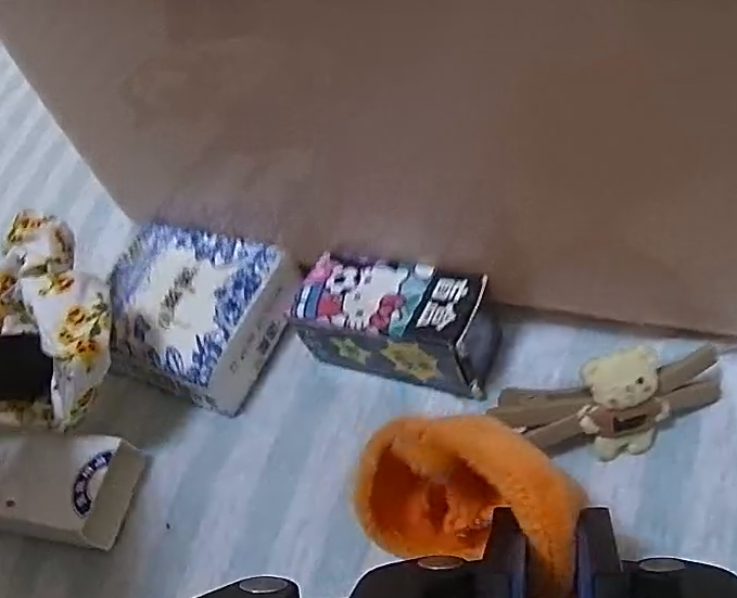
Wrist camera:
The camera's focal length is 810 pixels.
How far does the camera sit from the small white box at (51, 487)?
Maybe 213mm.

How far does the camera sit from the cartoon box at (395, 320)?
Maybe 200mm.

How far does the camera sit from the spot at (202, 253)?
Maybe 246mm.

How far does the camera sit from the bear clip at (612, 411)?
Maybe 178mm.

